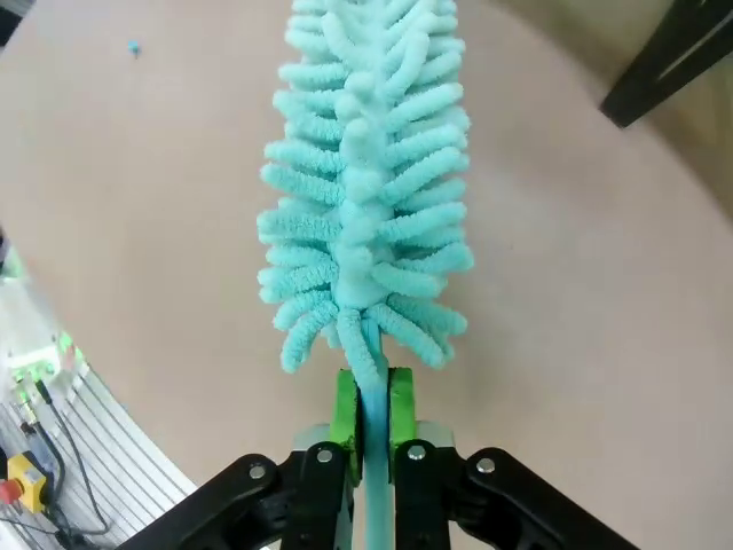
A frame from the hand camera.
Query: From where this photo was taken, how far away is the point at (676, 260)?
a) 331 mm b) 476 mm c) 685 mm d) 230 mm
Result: d
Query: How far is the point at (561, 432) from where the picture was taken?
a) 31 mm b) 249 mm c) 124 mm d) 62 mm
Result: b
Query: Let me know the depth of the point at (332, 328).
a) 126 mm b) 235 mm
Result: a
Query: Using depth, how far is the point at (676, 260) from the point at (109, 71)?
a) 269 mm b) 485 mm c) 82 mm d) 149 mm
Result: b
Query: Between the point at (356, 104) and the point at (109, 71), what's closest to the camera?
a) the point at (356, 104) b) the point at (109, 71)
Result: a
